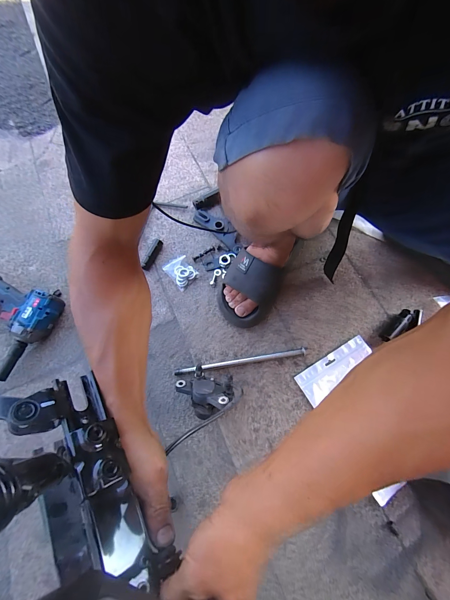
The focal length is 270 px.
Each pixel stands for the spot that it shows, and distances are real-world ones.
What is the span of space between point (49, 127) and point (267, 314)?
0.824 m

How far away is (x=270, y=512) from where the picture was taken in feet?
0.641

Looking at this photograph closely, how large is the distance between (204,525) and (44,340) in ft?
1.743

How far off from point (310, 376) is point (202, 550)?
37.3cm

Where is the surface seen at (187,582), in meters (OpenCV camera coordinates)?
(-0.026, 0.199, 0.191)

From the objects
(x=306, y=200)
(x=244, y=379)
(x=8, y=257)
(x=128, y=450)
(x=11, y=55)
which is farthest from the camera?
(x=11, y=55)

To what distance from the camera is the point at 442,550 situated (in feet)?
1.395

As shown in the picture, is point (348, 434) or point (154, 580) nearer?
point (348, 434)

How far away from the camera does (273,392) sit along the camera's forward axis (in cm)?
51.9

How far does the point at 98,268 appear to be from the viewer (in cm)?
29.6

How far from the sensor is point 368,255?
23.74 inches

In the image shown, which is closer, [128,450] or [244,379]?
[128,450]

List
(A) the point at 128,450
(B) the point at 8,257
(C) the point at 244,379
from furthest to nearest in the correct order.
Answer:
(B) the point at 8,257
(C) the point at 244,379
(A) the point at 128,450

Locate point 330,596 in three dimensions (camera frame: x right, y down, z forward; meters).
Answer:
(0.163, 0.456, 0.417)

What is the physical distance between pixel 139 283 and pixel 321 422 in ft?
0.805

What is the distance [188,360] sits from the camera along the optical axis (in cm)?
54.9

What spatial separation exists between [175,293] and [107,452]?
375 millimetres

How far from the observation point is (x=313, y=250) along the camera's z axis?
0.605 meters

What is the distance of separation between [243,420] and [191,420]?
97mm

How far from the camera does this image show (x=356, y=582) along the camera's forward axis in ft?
1.385

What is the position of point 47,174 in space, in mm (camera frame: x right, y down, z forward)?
(-476, -337, 728)

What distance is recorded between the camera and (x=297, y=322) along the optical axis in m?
0.562

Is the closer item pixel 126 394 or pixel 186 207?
pixel 126 394
